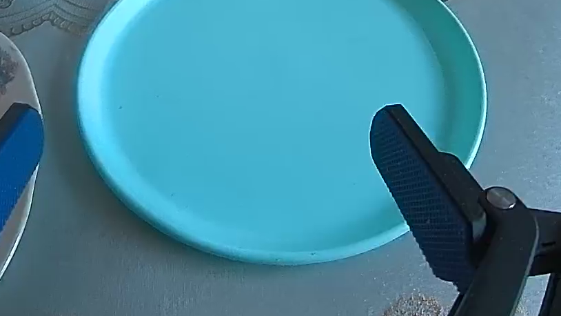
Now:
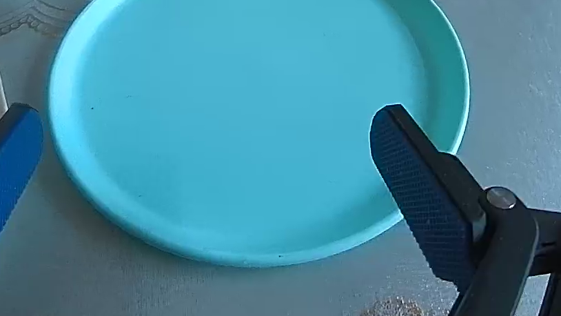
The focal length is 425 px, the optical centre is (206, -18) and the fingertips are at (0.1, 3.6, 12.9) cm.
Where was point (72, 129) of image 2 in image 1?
[101, 127]
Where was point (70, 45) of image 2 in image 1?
[97, 44]
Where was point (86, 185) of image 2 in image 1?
[117, 183]
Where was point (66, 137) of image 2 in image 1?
[95, 135]
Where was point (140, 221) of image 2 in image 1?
[171, 219]
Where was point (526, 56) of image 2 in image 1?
[538, 66]
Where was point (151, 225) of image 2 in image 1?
[182, 223]
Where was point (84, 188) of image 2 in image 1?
[115, 185]
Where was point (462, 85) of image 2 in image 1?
[479, 95]
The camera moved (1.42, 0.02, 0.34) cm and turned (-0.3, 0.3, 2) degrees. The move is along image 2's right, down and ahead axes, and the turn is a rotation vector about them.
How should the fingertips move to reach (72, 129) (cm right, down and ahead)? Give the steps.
In image 1: (101, 127)
Lens distortion: too large to triangulate
Depth by eye ≈ 17.4 cm
Right of the camera ≈ -5.9 cm
Down from the camera ≈ 6.5 cm
Offset = (right, down, depth) - fingertips = (-5.9, 6.5, 17.4) - (0.1, 3.6, 12.9) = (-6.0, 2.9, 4.5) cm
Is that point where the fingertips would close? no
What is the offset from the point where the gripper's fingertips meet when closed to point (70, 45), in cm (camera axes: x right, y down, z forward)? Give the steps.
In image 1: (97, 44)
Lens distortion: too large to triangulate
Depth by eye ≈ 21.5 cm
Right of the camera ≈ -7.2 cm
Down from the camera ≈ 3.3 cm
Offset = (right, down, depth) - fingertips = (-7.2, 3.3, 21.5) - (0.1, 3.6, 12.9) = (-7.3, -0.3, 8.6) cm
Is that point where the fingertips would close? no
